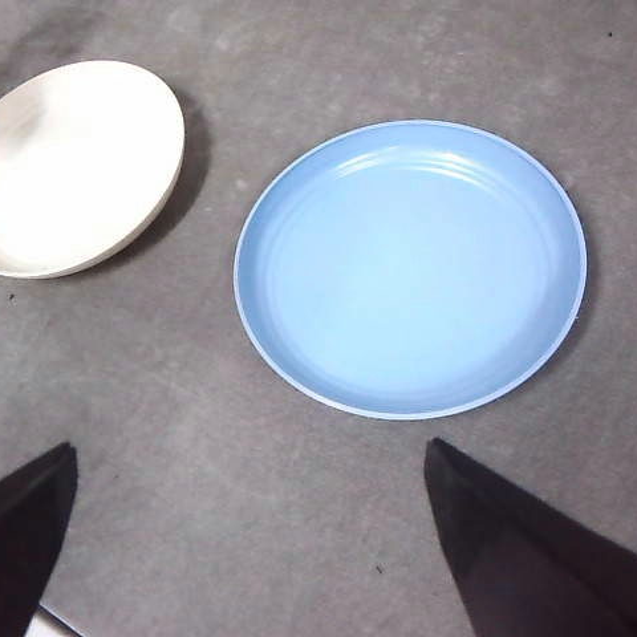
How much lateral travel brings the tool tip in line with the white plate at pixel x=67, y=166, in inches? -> 5.7 in to the left
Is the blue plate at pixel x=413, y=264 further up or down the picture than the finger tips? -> up
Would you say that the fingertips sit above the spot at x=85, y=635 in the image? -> yes
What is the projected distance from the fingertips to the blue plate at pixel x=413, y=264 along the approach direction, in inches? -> 10.0 in
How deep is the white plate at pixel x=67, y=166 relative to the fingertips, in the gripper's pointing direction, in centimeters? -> 37.8 cm
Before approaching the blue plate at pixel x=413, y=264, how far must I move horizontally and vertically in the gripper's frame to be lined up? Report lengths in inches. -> 4.0 in to the right; 1.3 in down
